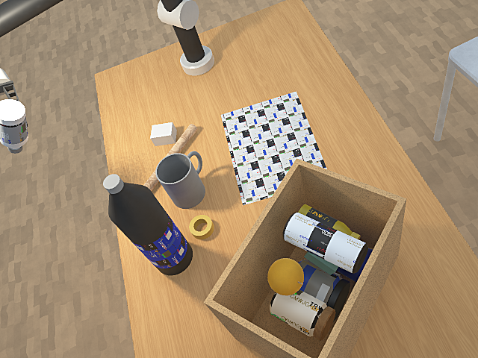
* **the mug located at (185, 188) observed depth:** 102 centimetres.
* **the bottle located at (13, 125) z-depth:** 90 centimetres.
* **point (25, 47) distance from viewpoint:** 299 centimetres.
* **less depth (point (115, 221) vs the block located at (163, 134)):** Point (115, 221).
* **distance camera to point (75, 302):** 186 centimetres.
* **measured distance the block located at (163, 134) to the mug located at (185, 188):** 23 centimetres.
